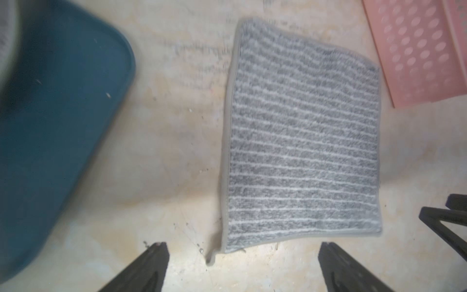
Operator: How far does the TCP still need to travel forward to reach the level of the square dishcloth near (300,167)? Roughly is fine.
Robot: ~4 in
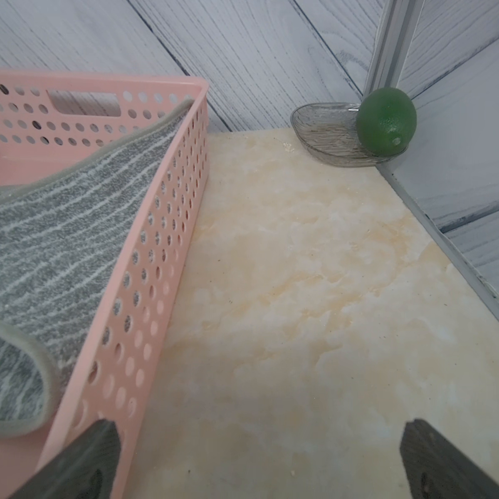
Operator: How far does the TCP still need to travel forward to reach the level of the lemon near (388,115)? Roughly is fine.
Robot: ~11 in
